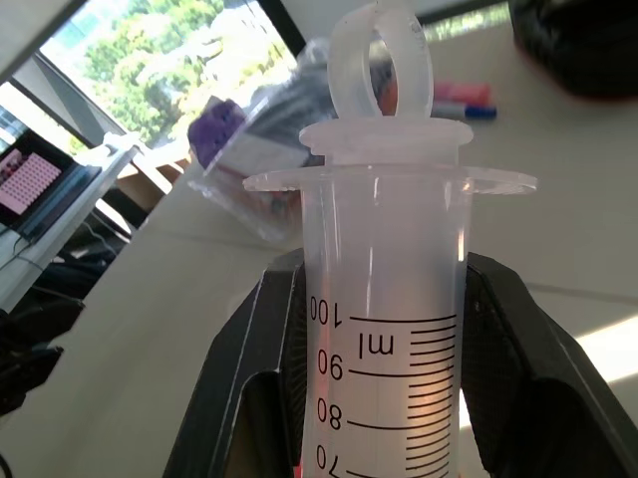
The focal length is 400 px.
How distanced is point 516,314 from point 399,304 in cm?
2.0

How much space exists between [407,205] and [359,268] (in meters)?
0.015

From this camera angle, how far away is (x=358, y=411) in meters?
0.078

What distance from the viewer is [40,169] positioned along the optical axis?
118.6 centimetres

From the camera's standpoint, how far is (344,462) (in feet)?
0.264

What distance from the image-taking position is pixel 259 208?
511 mm

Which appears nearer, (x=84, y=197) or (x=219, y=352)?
(x=219, y=352)

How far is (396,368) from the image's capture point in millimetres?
75

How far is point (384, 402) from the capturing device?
76 millimetres

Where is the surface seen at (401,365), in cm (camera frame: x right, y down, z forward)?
(1.6, 2.4, 7.5)

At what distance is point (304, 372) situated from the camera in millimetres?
80

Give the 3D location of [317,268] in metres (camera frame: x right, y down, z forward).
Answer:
(0.001, 0.006, 0.081)

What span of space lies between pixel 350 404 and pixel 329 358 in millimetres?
10

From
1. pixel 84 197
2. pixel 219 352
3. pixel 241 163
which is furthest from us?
pixel 84 197

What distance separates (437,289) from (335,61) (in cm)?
5.1

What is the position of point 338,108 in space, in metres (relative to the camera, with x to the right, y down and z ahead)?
(0.005, -0.028, 0.086)

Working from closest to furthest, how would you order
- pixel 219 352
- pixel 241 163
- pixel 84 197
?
1. pixel 219 352
2. pixel 241 163
3. pixel 84 197

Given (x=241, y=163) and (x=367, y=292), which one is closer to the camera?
(x=367, y=292)

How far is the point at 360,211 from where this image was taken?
7.4cm

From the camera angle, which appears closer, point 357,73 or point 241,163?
point 357,73

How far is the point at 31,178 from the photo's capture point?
116.6 cm

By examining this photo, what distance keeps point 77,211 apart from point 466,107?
41.88 inches
